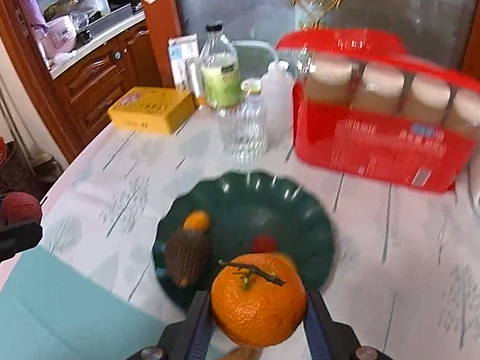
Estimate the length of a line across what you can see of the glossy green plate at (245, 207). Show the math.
Real size ≈ 24.5 cm
Edge pixels: (153, 249), (330, 222)
Apparent size = sqrt((330 - 153)^2 + (249 - 222)^2) = 179 px
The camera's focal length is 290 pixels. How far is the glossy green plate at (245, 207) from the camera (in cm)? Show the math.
Depth = focal length * real size / apparent size = 290 * 24.5 / 179 = 39.7 cm
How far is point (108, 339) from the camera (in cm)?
32.6
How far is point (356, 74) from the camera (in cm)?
31.5
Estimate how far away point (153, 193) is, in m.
0.463
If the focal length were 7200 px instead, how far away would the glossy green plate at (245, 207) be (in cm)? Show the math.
Depth = focal length * real size / apparent size = 7200 * 24.5 / 179 = 985.5 cm
